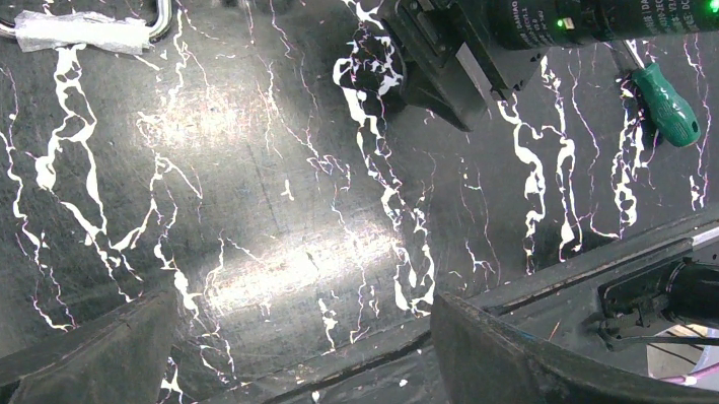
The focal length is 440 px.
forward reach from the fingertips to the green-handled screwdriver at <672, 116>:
265 millimeters
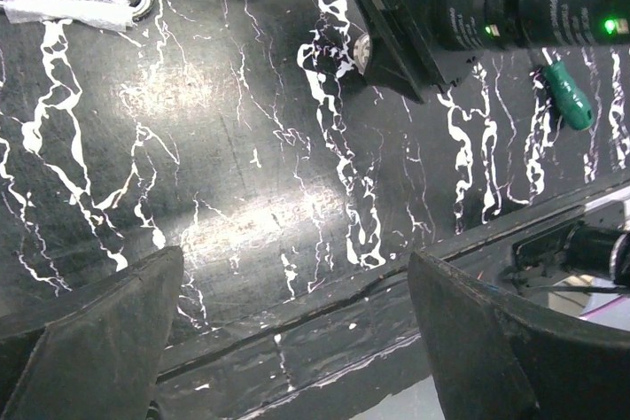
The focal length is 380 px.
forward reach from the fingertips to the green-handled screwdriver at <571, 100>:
284 millimeters
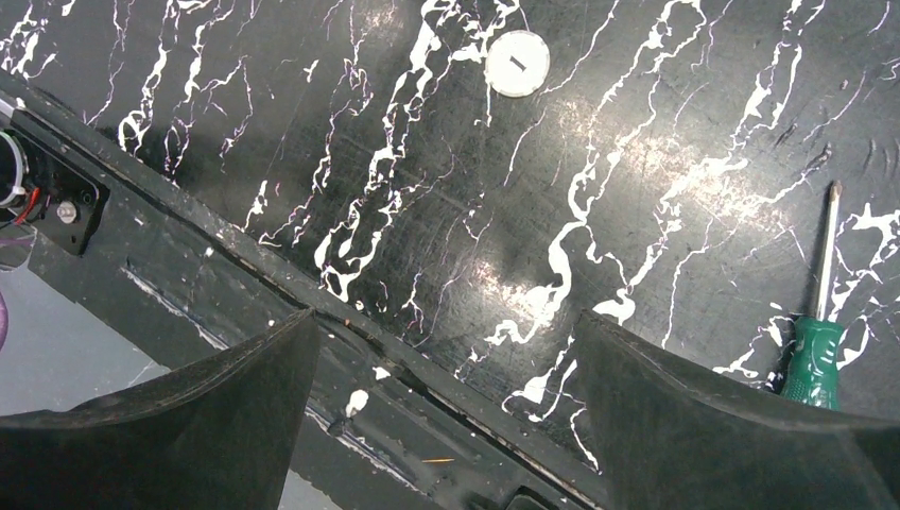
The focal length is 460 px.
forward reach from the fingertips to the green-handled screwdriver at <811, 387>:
20 millimeters
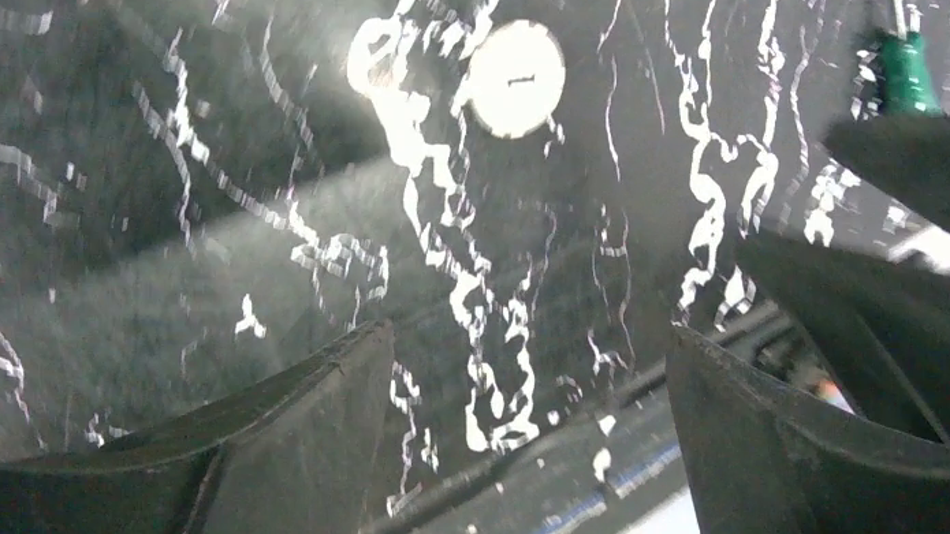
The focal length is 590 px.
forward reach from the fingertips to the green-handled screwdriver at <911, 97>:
207 millimeters
